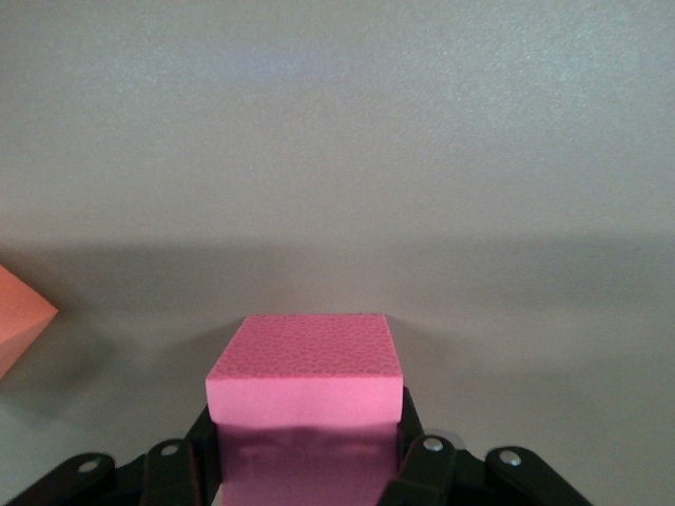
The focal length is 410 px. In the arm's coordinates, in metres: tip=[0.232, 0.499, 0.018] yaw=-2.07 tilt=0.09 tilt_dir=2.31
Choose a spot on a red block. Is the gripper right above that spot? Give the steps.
Red block: pixel (306, 391)
Going straight down, the gripper lands at: (313, 403)
Error right in the image ≈ 0.002 m
Error up in the image ≈ 0.026 m
Image right, in the arm's axes = (cos(yaw), sin(yaw)) = (cos(-2.07), sin(-2.07)) = (-0.479, -0.878)
Image up, in the arm's axes = (-sin(yaw), cos(yaw)) = (0.878, -0.479)
Move = error right × image right + error up × image up = 0.002 × (-0.479, -0.878) + 0.026 × (0.878, -0.479) = (0.022, -0.014) m
New position = tip + move = (0.232, 0.499) + (0.022, -0.014) = (0.254, 0.485) m
Length of the move = √(0.022² + (-0.014)²) = 0.026 m
Lined up (within 0.02 m)? 0.026 ≥ 0.02, so no
